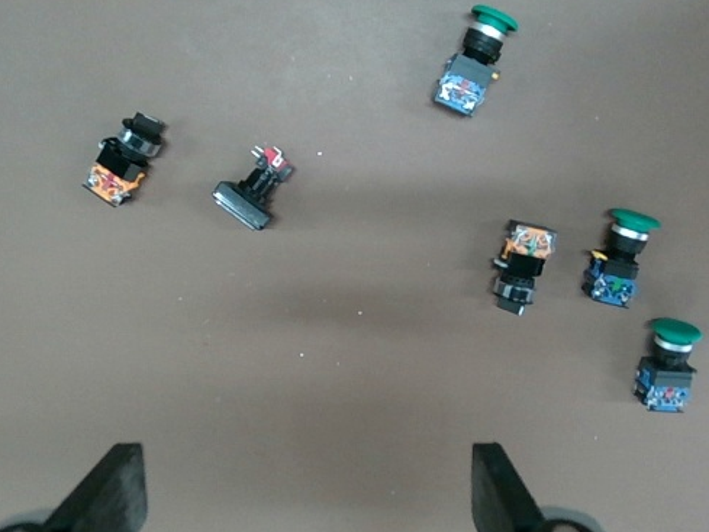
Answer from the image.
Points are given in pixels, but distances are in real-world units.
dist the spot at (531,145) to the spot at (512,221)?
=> 65 millimeters
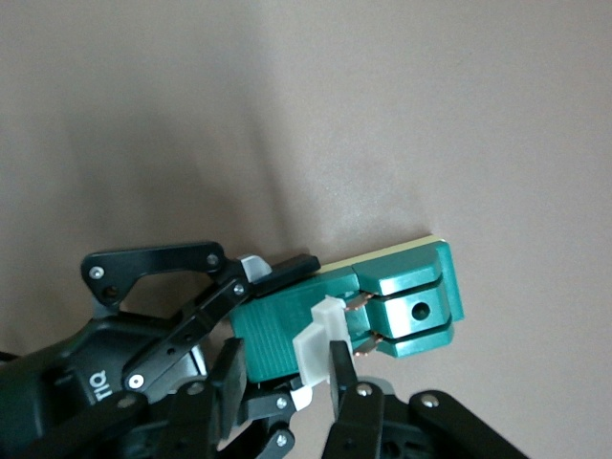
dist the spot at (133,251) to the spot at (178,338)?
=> 43 millimeters
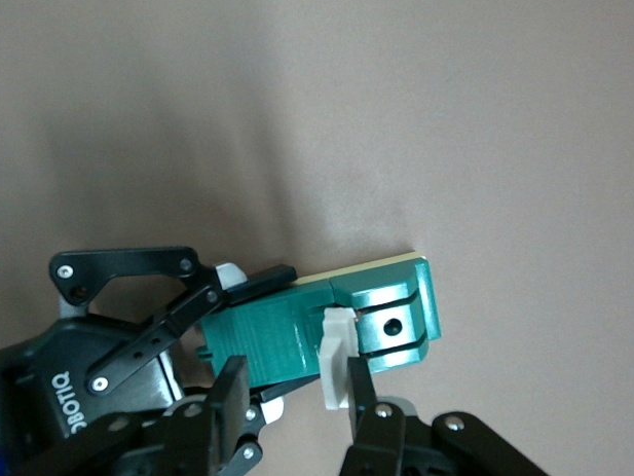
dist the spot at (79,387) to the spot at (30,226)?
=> 98 millimeters
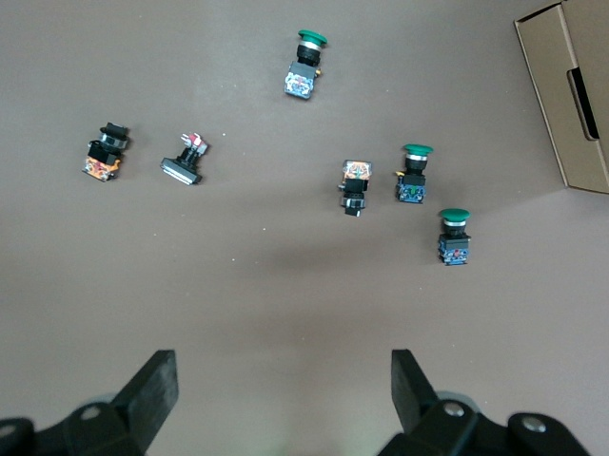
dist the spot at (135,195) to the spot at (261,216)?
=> 184 millimeters
